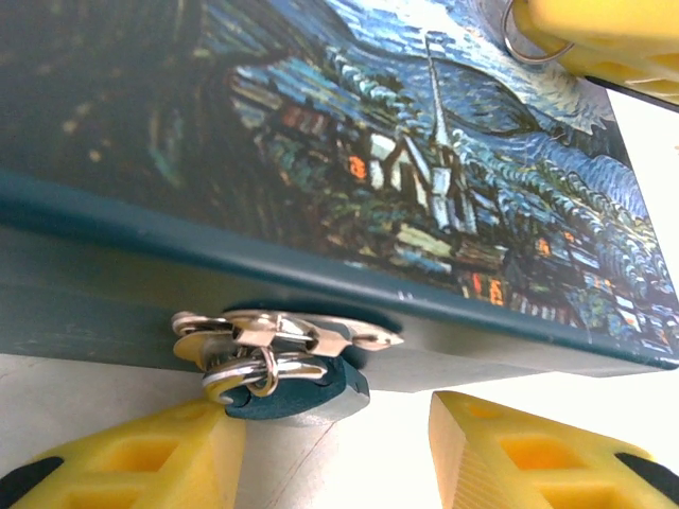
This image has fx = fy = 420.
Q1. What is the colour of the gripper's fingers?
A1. Yellow

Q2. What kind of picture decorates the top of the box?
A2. It shows a painted village with a tall, pointed steeple among swirling brushstrokes.

Q3. am i right that the spot at 425,411 is further from camera than the spot at 57,91
A3. yep

Q4. Checking: how far is the spot at 35,443 from my camera right now?
A4. Depth: 7.9 cm.

Q5. Am I right that the tin at 319,127 is closer to the camera than the spot at 463,103, or not?
A5. yep

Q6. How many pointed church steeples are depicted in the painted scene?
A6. One

Q7. Estimate the camera's range to the spot at 512,115.
A7. Around 7.7 cm.

